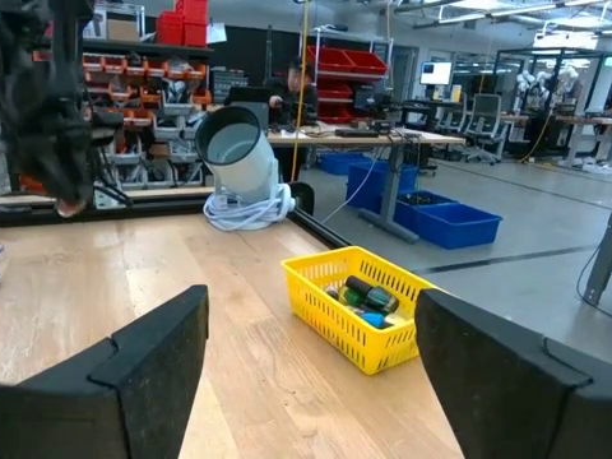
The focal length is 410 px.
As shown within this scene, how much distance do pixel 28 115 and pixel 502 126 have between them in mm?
5906

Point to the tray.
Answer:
(360,306)

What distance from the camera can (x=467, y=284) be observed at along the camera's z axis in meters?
2.417

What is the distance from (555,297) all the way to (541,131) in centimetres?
380.9

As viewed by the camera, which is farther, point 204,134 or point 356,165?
point 356,165

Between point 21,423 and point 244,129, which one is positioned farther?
point 244,129

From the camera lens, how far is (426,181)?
4.711m

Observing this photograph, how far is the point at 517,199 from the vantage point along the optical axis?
429.0cm

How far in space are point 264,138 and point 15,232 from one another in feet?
1.340

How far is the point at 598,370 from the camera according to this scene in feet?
0.219

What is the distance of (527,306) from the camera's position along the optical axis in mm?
2237

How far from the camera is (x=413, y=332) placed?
36.3cm

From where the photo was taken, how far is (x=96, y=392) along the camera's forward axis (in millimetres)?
53

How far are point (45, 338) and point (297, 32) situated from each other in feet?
16.271

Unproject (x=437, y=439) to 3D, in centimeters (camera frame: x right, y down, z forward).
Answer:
(9.5, 15.3, 30.8)

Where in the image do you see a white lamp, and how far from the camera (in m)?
[239, 145], 0.680 m

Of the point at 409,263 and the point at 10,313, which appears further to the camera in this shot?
the point at 409,263

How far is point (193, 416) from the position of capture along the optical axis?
300mm

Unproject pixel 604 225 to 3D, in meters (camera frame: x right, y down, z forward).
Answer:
(2.512, -0.037, 3.710)
